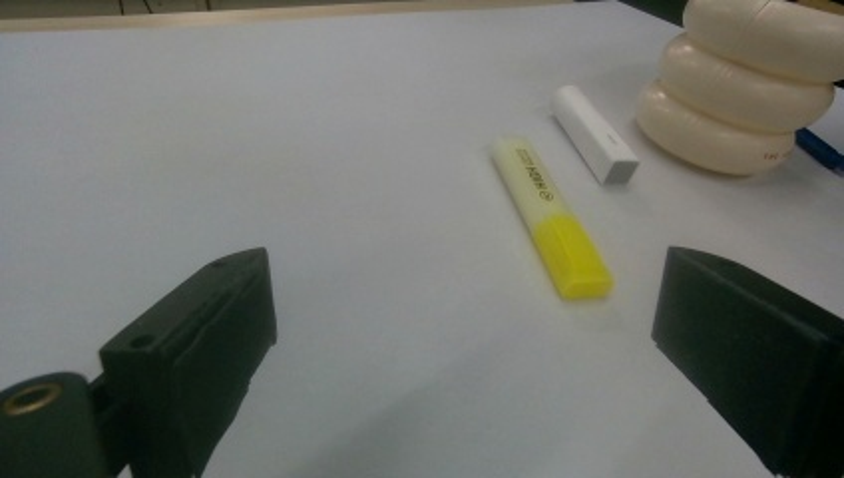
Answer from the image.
How wide is the white cylinder at (596, 132) where the fingers would close on it?
A. 24 mm
B. 43 mm
A.
Depth estimate for the white cylinder at (596, 132), please.
A. 72 mm
B. 139 mm
C. 269 mm
C.
Say which is more distant from the camera: the highlighter at (550, 216) or the pot at (743, 90).
A. the pot
B. the highlighter
A.
